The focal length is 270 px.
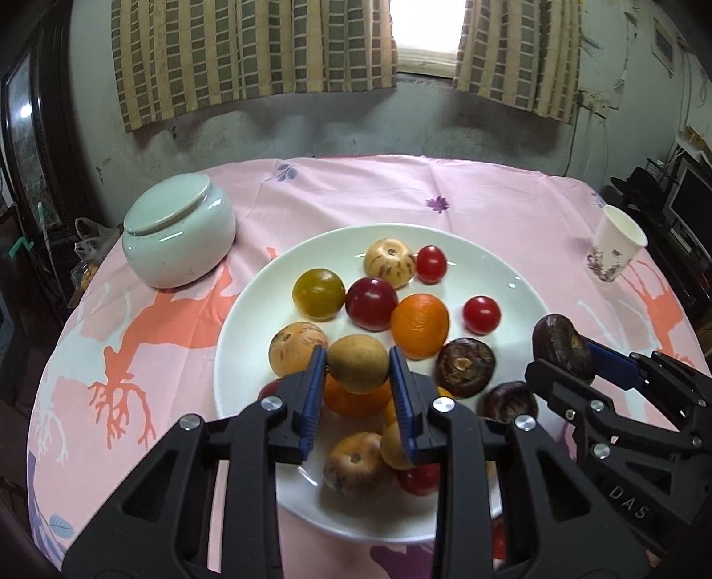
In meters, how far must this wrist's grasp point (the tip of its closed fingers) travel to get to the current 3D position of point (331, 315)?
0.079

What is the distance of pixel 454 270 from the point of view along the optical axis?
0.243 meters

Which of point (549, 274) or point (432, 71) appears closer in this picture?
point (549, 274)

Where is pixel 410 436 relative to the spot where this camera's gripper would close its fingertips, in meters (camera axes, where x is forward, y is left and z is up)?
(-0.061, -0.016, -0.010)

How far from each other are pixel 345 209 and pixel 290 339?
7.65 inches

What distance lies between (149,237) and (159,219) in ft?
0.071

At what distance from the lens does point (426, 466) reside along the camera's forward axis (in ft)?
0.376

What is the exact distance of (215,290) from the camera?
0.242 m

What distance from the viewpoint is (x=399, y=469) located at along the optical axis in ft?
0.355

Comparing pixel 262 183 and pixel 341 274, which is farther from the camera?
pixel 262 183

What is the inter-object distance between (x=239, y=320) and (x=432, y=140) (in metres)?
0.863

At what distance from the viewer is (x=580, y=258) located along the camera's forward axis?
26.8 cm

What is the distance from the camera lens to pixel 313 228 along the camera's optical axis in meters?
0.292

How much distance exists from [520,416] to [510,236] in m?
0.280

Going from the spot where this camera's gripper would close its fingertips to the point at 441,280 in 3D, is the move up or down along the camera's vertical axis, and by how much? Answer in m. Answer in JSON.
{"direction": "up", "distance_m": 0.037}

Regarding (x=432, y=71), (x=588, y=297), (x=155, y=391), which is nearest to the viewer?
(x=155, y=391)

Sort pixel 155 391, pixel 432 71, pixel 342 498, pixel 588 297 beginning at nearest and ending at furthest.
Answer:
pixel 342 498
pixel 155 391
pixel 588 297
pixel 432 71

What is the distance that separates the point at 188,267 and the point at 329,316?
152 mm

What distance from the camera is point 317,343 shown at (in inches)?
6.51

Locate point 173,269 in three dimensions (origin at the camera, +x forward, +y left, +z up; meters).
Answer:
(0.223, 0.177, 0.013)

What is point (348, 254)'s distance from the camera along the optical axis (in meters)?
0.250

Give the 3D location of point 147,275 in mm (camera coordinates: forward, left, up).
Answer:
(221, 213, 7)

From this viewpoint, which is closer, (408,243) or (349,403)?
(349,403)

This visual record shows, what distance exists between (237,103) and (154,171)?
440 millimetres

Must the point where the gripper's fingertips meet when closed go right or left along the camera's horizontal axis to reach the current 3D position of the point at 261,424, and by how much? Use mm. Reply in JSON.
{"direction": "left", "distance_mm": 26}

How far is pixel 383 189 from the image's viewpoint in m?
0.347

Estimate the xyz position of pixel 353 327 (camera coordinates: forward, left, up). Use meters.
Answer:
(0.213, 0.001, -0.035)
